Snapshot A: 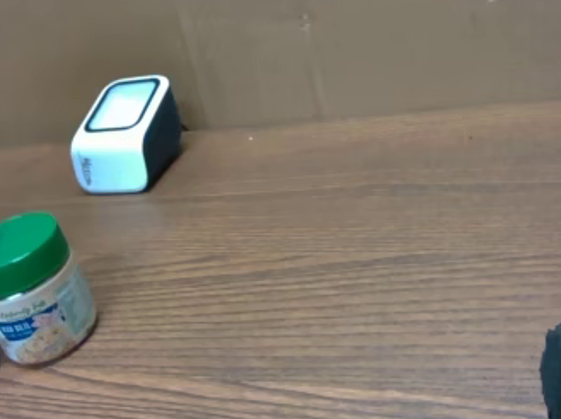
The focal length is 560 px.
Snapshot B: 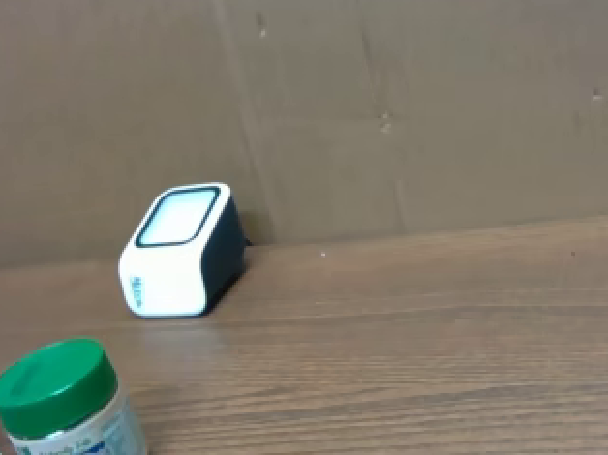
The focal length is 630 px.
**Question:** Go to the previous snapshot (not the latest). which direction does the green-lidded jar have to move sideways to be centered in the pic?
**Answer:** right

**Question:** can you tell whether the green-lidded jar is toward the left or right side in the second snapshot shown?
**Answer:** left

